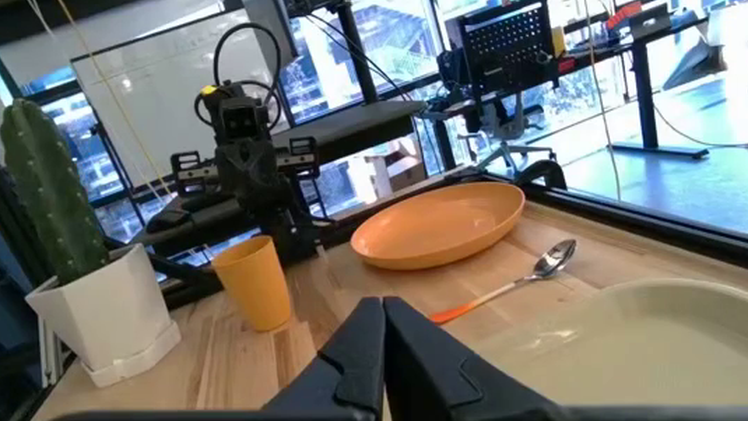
If we cropped this photo down to only its left half, would the cup still be in it?
yes
If you were moving the cup instead, would you move it left or right, as the camera sees it, to put it dead centre?
right
